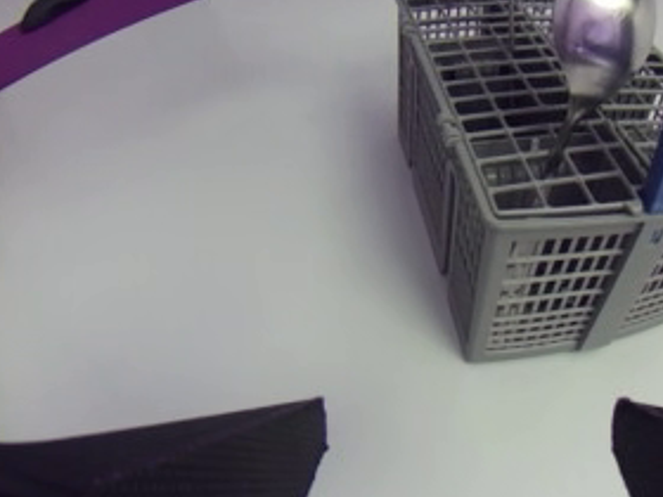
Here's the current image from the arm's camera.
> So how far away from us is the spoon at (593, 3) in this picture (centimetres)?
about 15.9 centimetres
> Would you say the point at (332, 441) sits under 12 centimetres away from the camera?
no
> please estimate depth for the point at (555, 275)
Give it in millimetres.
about 216 millimetres
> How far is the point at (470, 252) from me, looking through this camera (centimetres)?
about 24.0 centimetres
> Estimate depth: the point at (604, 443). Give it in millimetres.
about 238 millimetres
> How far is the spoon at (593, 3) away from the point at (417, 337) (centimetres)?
about 19.8 centimetres
